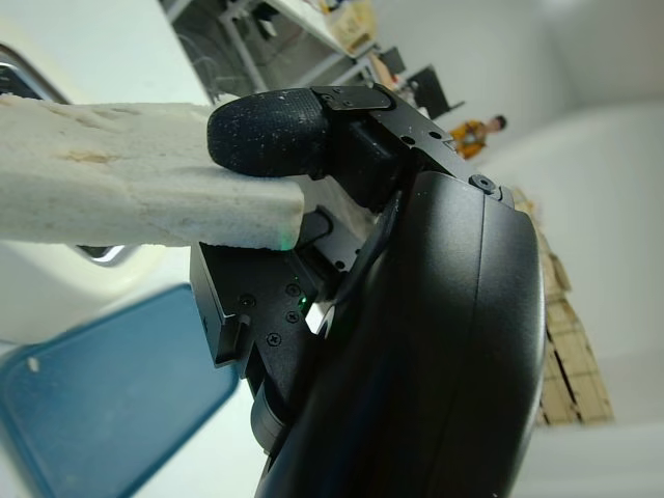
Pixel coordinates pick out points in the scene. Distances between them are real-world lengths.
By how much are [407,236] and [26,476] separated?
377 mm

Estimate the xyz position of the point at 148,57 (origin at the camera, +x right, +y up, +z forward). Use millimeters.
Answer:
(-313, 339, 559)

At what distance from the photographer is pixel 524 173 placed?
3.221 meters

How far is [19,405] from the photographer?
26.0 centimetres

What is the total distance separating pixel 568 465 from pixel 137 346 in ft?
12.220

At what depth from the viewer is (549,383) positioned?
106.31 inches

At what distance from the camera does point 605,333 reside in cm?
282.9

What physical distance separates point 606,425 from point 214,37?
464.1 cm

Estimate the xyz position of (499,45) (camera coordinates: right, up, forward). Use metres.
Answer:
(2.052, 2.315, 3.570)

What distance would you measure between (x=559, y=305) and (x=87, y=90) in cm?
353.2

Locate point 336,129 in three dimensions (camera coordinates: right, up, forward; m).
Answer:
(0.005, 0.037, 0.099)

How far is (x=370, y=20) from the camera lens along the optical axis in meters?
1.942

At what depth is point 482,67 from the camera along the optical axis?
3.674m

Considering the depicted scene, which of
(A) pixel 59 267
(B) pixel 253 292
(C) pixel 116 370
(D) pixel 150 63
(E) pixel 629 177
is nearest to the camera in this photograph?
(B) pixel 253 292

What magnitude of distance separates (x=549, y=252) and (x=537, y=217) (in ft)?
1.191

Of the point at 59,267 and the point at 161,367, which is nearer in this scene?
the point at 59,267

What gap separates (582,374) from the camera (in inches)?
101.50

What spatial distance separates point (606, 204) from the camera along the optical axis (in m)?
2.884

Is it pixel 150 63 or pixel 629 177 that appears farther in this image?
pixel 629 177

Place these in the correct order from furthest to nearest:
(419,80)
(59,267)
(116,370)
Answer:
(419,80), (116,370), (59,267)

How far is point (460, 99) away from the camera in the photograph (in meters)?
3.807

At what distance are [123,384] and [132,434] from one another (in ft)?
0.169

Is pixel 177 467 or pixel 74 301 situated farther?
pixel 177 467
